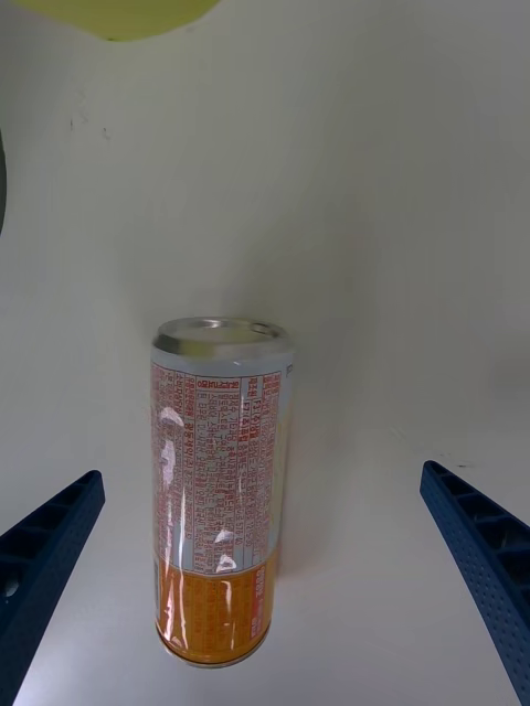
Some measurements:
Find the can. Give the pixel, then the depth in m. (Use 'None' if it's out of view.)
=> (x=222, y=496), 0.150 metres
